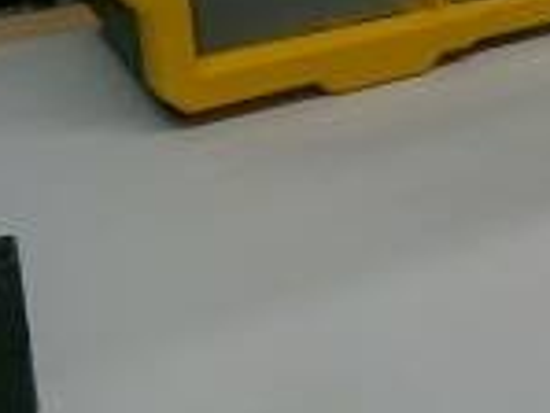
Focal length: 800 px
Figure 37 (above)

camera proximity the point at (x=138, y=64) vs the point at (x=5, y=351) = point at (x=5, y=351)
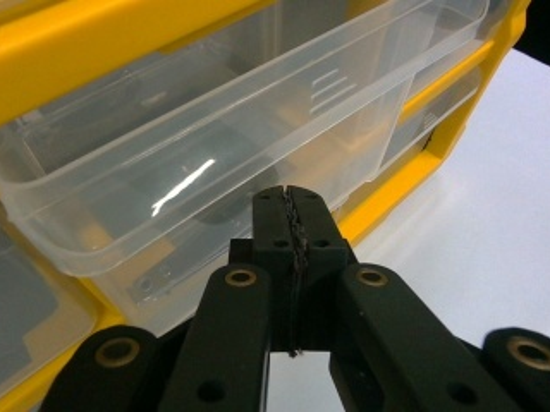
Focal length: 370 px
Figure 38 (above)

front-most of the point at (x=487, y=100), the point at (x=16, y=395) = point at (x=16, y=395)
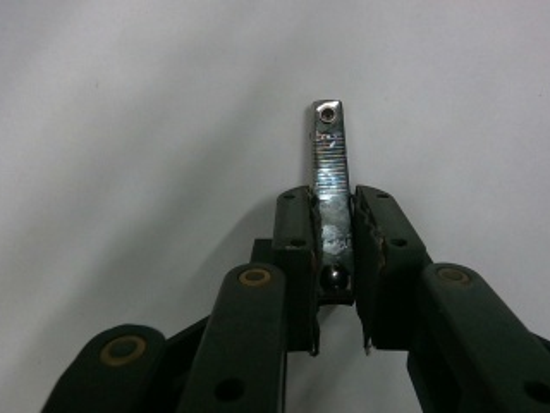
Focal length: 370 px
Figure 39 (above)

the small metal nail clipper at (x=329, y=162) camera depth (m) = 0.089
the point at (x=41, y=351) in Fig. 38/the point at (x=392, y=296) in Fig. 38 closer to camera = point at (x=392, y=296) in Fig. 38
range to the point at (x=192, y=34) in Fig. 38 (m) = 0.075
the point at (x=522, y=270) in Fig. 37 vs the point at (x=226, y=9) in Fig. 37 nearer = point at (x=522, y=270) in Fig. 37
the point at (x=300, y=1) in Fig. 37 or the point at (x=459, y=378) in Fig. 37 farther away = point at (x=300, y=1) in Fig. 37
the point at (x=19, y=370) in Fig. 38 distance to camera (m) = 0.109
